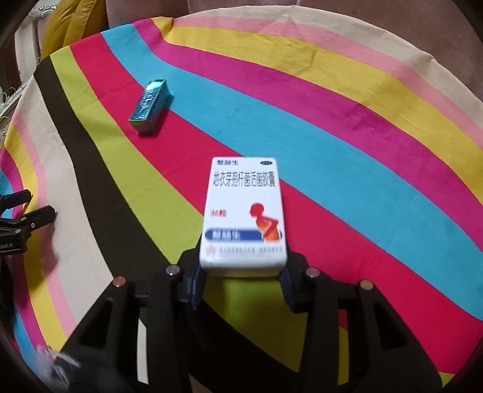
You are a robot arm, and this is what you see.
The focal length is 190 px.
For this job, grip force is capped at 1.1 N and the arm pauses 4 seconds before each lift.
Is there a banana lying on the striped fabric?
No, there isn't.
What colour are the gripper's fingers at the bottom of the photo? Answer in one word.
Black
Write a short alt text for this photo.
Gripper by a small box on striped fabric
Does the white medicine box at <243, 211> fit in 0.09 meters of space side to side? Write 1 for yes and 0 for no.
1
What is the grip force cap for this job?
1.1 N
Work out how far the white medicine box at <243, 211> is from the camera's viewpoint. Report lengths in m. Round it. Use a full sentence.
Measured from the camera, the white medicine box at <243, 211> is 0.10 meters away.
